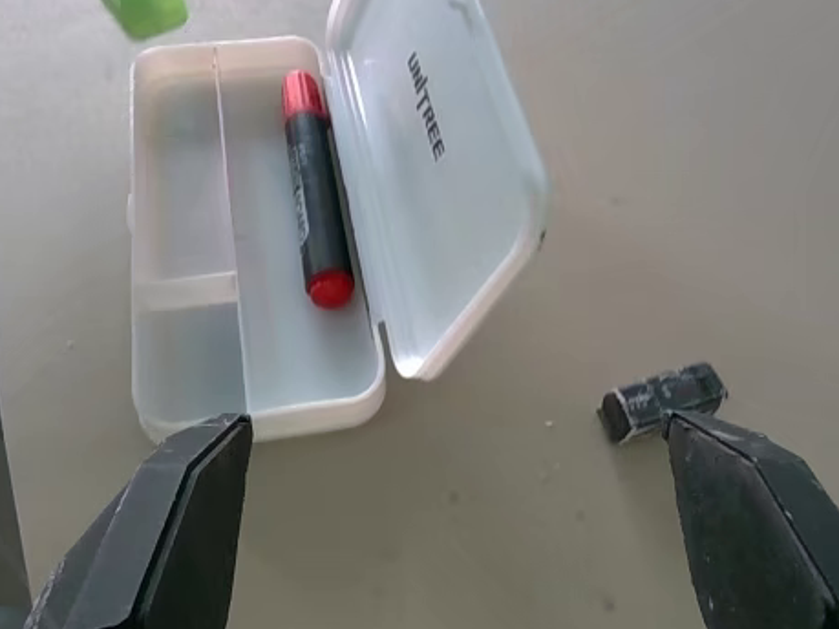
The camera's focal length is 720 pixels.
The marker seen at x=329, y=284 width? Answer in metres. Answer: About 0.018 m.
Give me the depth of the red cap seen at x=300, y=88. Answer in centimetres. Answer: Roughly 31.8 cm from the viewpoint.
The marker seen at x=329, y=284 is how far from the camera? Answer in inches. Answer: Estimated at 10.6 in.
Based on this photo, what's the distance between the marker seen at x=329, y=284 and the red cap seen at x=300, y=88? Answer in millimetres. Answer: roughly 109 mm
